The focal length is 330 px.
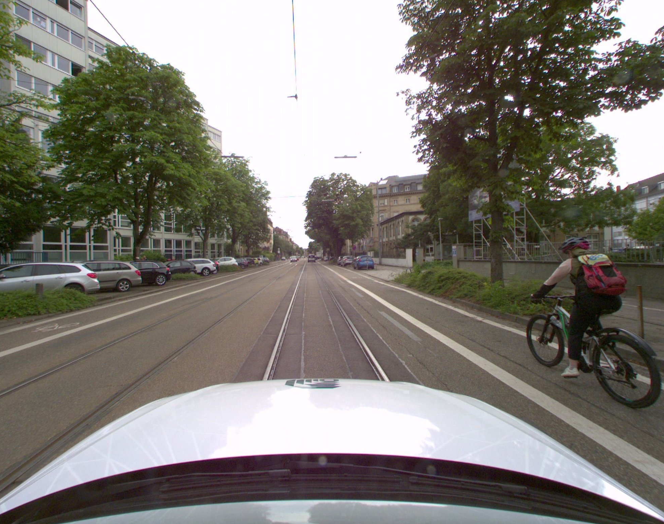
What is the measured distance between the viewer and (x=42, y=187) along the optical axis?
15620mm

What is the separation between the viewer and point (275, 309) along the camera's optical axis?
357 inches

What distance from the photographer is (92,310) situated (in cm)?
971

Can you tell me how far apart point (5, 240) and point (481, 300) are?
20961 millimetres

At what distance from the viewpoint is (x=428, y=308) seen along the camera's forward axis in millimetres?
9354

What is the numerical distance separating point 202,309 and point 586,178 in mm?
34792

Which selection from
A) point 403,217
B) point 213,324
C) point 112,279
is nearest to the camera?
point 213,324

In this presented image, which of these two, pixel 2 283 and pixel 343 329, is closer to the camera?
pixel 343 329

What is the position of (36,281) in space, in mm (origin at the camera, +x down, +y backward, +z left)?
(662, -10721, 10320)

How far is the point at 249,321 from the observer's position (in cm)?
762

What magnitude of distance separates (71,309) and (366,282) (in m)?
13.5

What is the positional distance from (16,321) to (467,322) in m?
11.2

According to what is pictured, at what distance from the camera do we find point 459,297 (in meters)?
11.3

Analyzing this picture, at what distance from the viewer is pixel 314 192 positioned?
56.5 metres

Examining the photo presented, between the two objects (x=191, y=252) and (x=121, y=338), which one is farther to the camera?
(x=191, y=252)

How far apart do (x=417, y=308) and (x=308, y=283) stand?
8.94 m

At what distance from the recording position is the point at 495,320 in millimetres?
8019

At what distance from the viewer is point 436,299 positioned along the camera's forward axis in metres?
11.4

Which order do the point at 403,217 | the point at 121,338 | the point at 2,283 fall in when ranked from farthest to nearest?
the point at 403,217 > the point at 2,283 > the point at 121,338

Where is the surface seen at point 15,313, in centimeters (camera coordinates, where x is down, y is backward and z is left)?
(141, -842, 870)

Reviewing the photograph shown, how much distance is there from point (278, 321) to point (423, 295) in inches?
263

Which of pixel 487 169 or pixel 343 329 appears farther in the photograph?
pixel 487 169

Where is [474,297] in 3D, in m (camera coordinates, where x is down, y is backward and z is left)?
(1.11, -10.68, -4.42)
